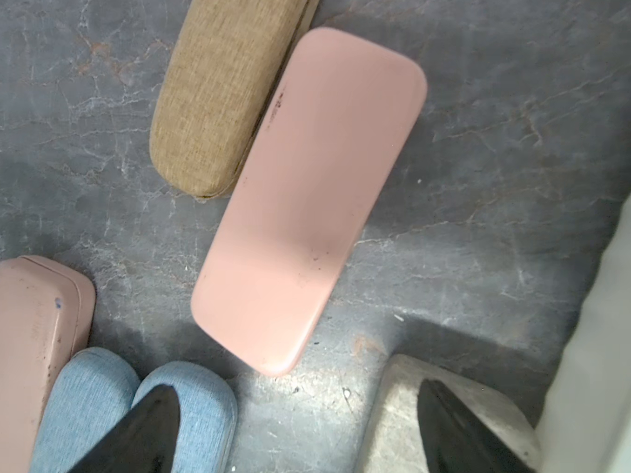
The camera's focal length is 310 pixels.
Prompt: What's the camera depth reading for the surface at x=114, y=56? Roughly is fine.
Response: 0.20m

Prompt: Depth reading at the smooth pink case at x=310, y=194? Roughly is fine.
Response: 0.15m

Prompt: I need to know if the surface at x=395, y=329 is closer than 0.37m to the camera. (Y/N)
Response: Y

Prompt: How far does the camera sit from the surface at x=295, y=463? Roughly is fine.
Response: 0.20m

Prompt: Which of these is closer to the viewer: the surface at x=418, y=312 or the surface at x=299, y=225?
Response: The surface at x=299, y=225

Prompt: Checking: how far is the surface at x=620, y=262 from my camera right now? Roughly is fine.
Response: 0.14m

